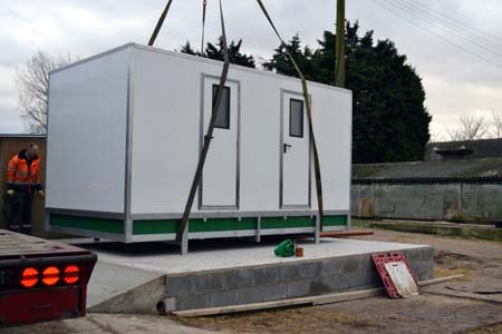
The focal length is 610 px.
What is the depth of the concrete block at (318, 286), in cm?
865.6
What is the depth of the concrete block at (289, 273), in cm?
821.5
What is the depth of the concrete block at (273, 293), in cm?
802.3
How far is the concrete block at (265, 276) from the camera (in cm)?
791.4
